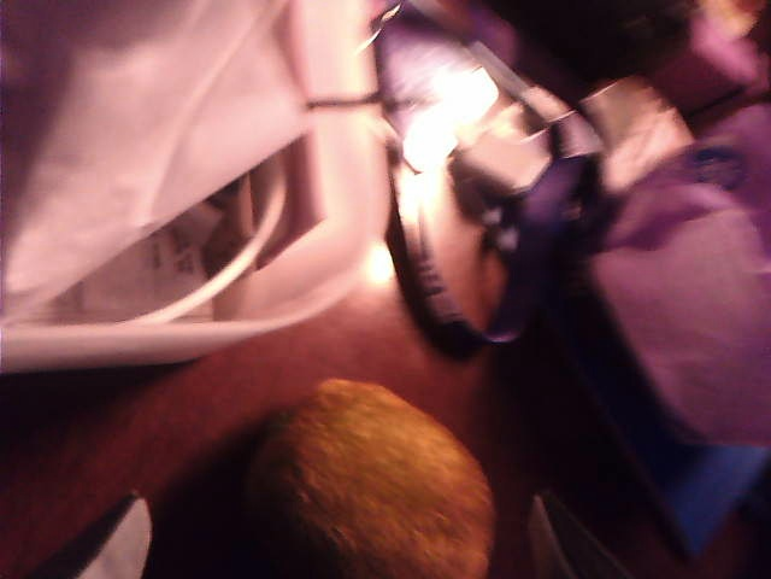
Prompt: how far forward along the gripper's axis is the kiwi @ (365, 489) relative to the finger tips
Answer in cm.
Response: 2.3 cm

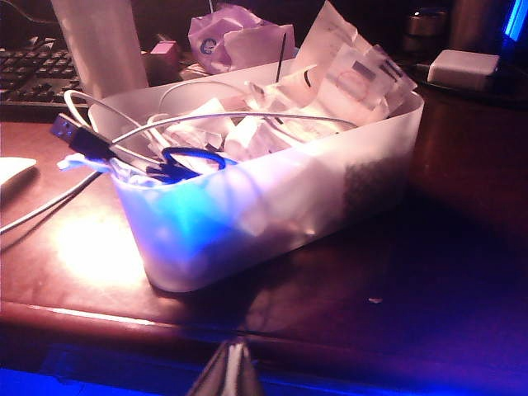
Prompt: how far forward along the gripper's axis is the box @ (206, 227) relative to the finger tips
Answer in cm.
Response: 11.9 cm

